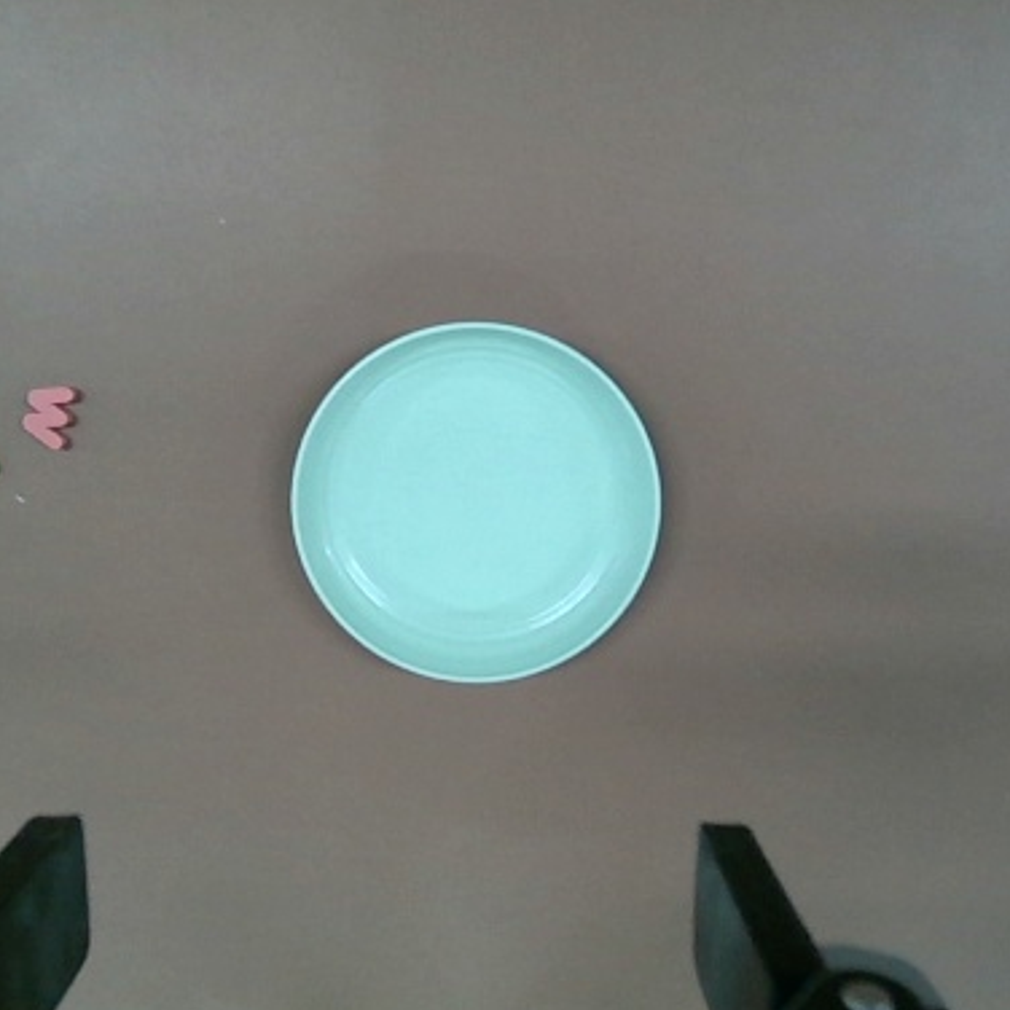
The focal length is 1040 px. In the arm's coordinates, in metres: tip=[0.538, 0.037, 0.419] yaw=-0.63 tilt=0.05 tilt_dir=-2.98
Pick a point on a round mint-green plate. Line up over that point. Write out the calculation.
Round mint-green plate: at (476, 471)
Going straight down, the gripper lands at: (471, 460)
Offset right in the picture ≈ 0.003 m
Offset up in the picture ≈ -0.006 m
Picture right, in the arm's axes = (cos(yaw), sin(yaw)) = (cos(-0.63), sin(-0.63)) = (0.808, -0.589)
Picture up, in the arm's axes = (-sin(yaw), cos(yaw)) = (0.589, 0.808)
Move = offset right × picture right + offset up × picture up = 0.003 × (0.808, -0.589) + (-0.006) × (0.589, 0.808) = (-0.001, -0.007) m
New position = tip + move = (0.538, 0.037) + (-0.001, -0.007) = (0.537, 0.030) m
Distance to move = √((-0.001)² + (-0.007)²) = 0.007 m
Already lined up (within 0.02 m)? 0.007 < 0.02, so yes
